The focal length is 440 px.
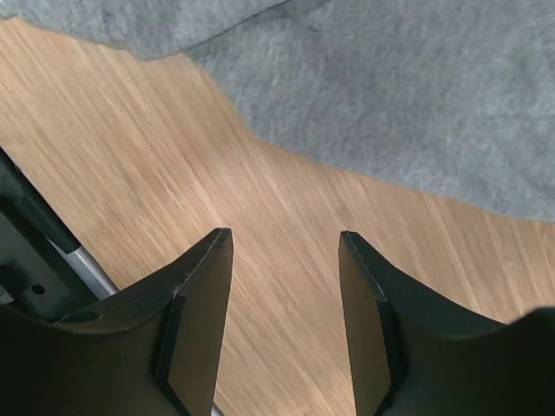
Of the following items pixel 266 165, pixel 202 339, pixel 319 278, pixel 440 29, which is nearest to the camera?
pixel 202 339

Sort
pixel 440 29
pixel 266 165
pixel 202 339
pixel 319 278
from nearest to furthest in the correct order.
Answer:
pixel 202 339
pixel 440 29
pixel 266 165
pixel 319 278

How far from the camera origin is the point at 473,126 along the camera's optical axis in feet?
0.617

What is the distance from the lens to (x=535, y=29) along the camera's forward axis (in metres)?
0.173

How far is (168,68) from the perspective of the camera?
0.609 feet

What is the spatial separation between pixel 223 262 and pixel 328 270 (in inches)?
4.22

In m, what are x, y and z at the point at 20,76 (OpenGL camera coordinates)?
(-0.110, 0.057, -0.189)

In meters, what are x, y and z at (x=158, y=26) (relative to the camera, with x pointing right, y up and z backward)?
(-0.042, 0.064, -0.154)

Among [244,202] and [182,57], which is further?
[244,202]

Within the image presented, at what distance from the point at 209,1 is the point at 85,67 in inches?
2.66

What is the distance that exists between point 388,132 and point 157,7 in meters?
0.103

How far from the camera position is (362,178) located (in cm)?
20.7

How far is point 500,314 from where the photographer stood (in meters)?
0.241

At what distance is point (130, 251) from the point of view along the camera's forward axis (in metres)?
0.228

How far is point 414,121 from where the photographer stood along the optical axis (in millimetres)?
188

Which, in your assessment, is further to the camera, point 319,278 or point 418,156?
point 319,278

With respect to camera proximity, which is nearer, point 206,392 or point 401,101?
point 206,392

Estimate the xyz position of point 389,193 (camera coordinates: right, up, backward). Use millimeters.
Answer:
(54, 7, -210)

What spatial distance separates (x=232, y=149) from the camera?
0.201 meters

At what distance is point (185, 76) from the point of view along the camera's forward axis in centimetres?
18.7

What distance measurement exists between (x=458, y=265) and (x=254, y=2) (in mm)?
161

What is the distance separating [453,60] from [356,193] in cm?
7.2
